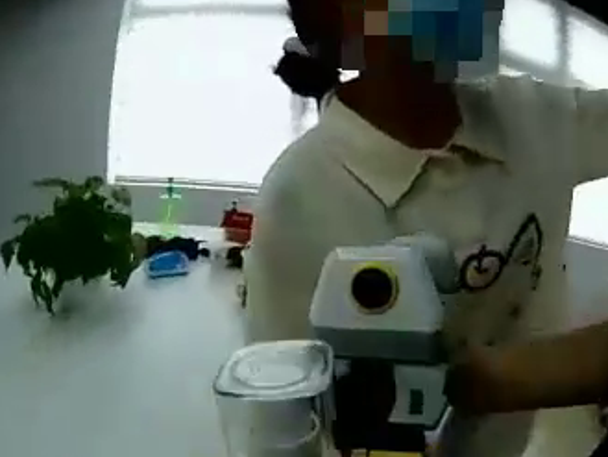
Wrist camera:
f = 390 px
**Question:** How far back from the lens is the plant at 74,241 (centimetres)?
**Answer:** About 81.0 centimetres from the camera.

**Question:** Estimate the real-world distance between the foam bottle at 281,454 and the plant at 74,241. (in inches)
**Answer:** Around 35.6 inches, point to point.

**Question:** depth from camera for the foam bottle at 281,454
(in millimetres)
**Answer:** It's about 82 millimetres away.

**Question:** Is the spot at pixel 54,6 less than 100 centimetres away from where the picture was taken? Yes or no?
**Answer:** No.

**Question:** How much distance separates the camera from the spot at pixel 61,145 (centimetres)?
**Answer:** The depth is 223.8 centimetres.

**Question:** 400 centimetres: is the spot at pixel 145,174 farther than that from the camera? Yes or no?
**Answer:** No.

